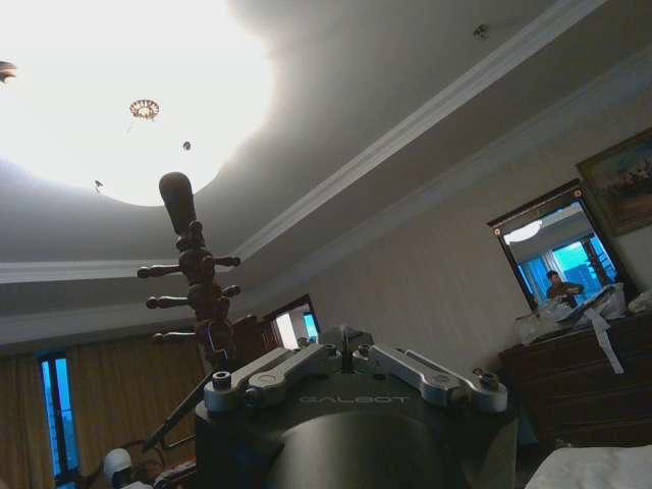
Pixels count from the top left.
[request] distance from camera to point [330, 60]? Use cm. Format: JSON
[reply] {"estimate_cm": 208.7}
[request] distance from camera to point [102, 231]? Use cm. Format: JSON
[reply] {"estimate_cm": 297.1}
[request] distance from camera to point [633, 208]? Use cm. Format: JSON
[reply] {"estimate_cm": 284.1}
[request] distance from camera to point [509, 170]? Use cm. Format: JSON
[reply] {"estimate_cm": 340.5}
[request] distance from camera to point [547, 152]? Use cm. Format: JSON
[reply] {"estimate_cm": 321.3}
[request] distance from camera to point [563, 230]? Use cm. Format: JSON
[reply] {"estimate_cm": 310.8}
